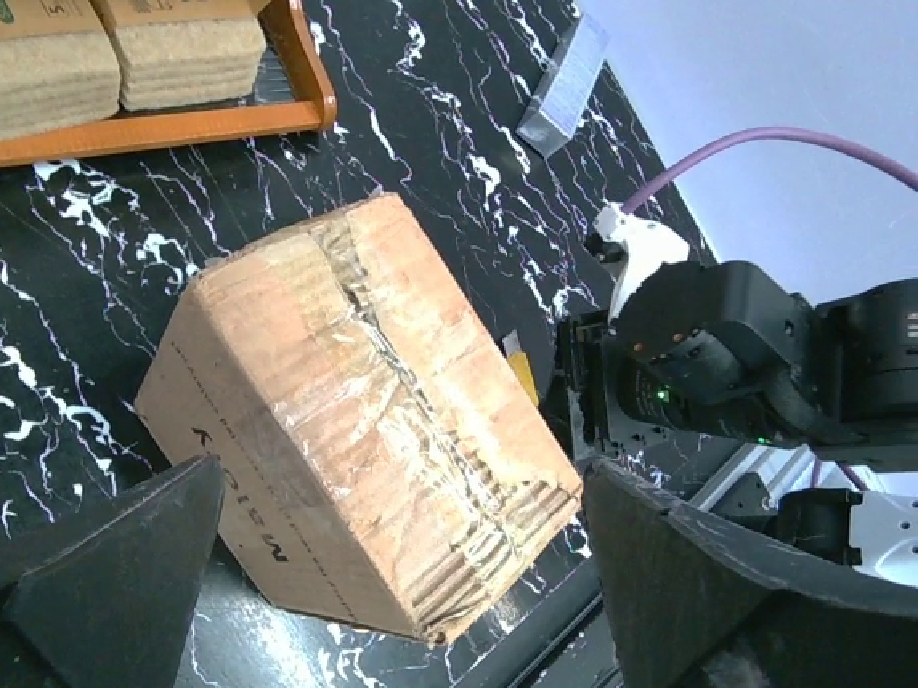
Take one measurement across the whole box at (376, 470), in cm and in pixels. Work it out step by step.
Actual size ≈ 16.3 cm
Edges: (237, 254), (472, 620)
Apparent size = √((472 − 237)² + (620 − 254)²) = 435 px
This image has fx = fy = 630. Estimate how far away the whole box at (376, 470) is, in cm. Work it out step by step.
Distance from the camera = focal length × actual size ÷ apparent size = 630 × 16.3 ÷ 435 = 23.6 cm
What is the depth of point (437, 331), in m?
0.264
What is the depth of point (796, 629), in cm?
6.9
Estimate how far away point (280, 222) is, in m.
0.484
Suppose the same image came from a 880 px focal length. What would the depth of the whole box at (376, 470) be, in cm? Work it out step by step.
Distance from the camera = focal length × actual size ÷ apparent size = 880 × 16.3 ÷ 435 = 33.0 cm
